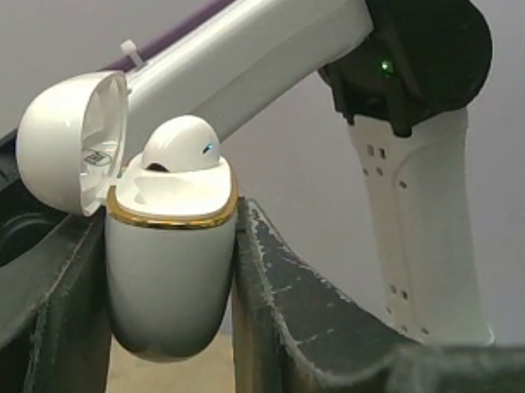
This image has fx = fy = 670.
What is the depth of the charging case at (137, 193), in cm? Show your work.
True size ≈ 5.1 cm
Edge pixels: (70, 80), (218, 327)
Size in pixels = √((218 - 70)² + (327 - 80)²) = 288 px
Depth = focal length × true size / size in pixels = 670 × 5.1 / 288 = 11.9 cm
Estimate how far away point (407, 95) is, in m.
0.379
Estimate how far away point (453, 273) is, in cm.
42.7
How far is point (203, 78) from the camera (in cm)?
32.9
